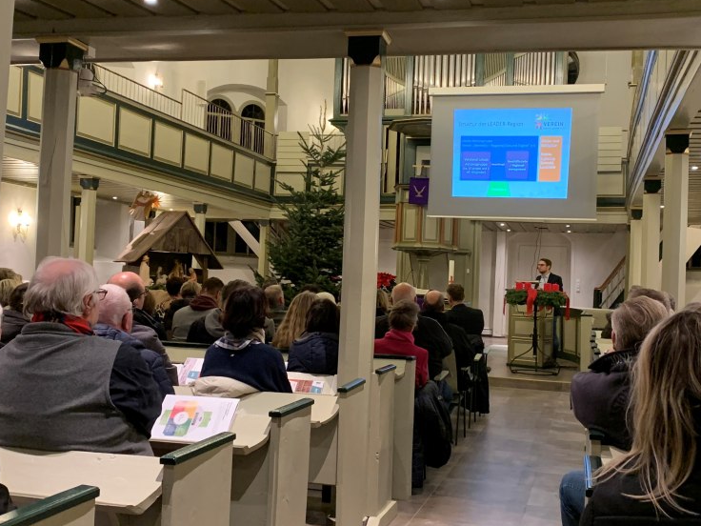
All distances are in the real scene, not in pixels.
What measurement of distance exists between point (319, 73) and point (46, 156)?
15.6m

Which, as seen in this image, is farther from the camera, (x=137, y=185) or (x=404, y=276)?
(x=404, y=276)

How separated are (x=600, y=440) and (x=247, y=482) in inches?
58.8

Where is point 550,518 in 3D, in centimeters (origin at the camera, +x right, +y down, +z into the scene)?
(127, 162, 512)

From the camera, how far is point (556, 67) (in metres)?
15.5

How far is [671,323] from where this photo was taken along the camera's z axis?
179cm

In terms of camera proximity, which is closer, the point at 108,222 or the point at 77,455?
the point at 77,455

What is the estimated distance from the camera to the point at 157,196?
14.6m

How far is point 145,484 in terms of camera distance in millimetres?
2393

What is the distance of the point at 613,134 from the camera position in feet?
51.4

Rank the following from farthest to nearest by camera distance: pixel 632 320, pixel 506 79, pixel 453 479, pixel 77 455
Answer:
pixel 506 79 → pixel 453 479 → pixel 632 320 → pixel 77 455

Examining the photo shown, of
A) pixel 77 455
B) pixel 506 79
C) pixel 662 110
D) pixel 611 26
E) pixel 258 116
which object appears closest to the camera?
pixel 77 455

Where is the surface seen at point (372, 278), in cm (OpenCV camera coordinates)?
(14, 10, 499)

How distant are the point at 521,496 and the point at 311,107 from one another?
16.1m

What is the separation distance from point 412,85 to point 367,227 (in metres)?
11.7

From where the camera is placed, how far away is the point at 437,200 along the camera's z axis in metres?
9.36

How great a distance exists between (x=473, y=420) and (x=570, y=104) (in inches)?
141

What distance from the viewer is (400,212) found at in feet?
50.4

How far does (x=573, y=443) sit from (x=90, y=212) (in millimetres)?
8668

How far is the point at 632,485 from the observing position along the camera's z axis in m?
1.65

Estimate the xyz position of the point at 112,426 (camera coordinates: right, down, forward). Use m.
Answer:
(-0.81, 0.56, 2.75)

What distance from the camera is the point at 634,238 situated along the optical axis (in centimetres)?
1490

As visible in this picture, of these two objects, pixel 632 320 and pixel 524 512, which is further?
pixel 524 512
